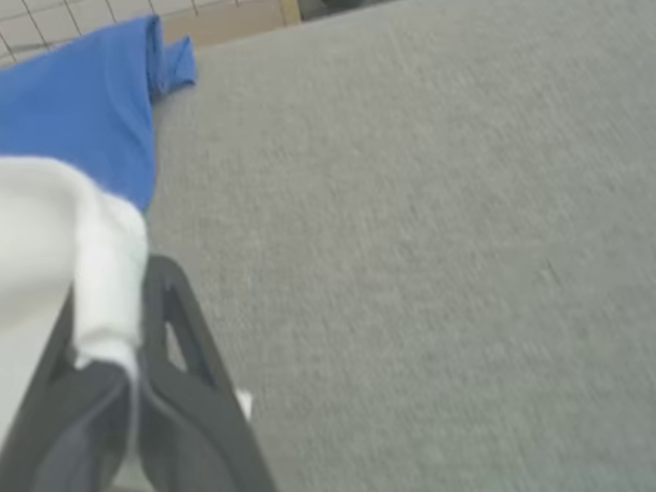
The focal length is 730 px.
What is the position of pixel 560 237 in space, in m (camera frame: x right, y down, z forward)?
(0.068, -0.003, 0.253)

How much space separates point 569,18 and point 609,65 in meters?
0.034

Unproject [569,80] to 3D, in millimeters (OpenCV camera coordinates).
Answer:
(85, -61, 298)

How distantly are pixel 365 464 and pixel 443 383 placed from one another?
3.3 cm

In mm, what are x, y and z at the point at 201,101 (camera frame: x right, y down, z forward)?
(-54, -64, 321)

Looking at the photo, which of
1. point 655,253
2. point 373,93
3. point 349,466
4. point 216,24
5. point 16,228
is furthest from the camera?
point 216,24

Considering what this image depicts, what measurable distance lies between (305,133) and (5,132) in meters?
0.137

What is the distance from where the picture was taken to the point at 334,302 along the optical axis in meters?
0.243

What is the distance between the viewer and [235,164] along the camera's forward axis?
0.289 metres

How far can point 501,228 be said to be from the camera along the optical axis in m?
0.257

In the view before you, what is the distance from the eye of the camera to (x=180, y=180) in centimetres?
28.7

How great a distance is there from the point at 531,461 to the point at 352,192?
0.342ft

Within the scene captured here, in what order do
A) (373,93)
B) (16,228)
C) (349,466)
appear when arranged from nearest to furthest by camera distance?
(16,228) → (349,466) → (373,93)

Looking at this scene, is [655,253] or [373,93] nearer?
[655,253]

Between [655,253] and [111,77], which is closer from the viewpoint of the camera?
[655,253]

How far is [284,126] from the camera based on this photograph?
0.302 m

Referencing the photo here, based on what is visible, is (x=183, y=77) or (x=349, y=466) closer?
(x=349, y=466)

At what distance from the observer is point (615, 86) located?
29.3cm

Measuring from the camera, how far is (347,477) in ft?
0.686

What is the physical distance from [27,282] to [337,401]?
0.117 metres

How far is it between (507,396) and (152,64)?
0.201 m

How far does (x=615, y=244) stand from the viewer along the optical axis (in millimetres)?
249

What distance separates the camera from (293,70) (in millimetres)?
327
